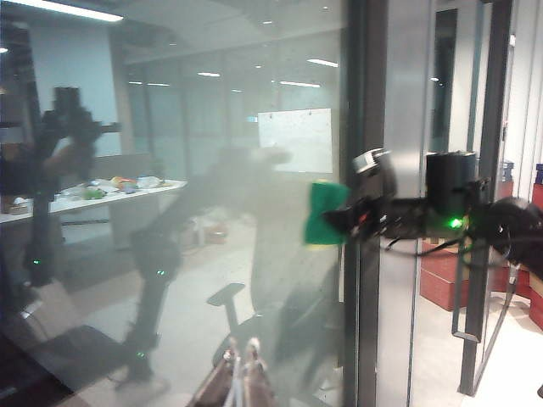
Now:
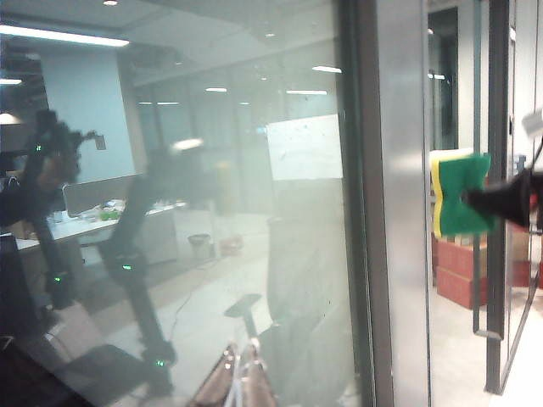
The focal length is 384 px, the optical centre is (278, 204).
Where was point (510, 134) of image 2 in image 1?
[502, 140]
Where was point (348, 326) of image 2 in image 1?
[329, 320]
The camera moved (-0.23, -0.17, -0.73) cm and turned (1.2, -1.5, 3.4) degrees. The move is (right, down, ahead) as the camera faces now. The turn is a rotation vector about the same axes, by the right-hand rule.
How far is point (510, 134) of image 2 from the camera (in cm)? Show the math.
Same point in image 1: (502, 140)
Lens distortion: small
With the camera's turn undone = (502, 140) rotated by (-1.2, 1.5, -3.4) degrees = (511, 134)
Parallax in x = 511 - 510 = 1 px, too small to triangulate
Estimated depth ≈ 179.1 cm
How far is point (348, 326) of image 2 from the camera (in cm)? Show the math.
Same point in image 1: (329, 320)
Lens distortion: small
With the camera's turn undone = (329, 320) rotated by (-1.2, 1.5, -3.4) degrees = (347, 326)
Parallax in x = 347 - 348 = -1 px, too small to triangulate
Estimated depth ≈ 84.1 cm
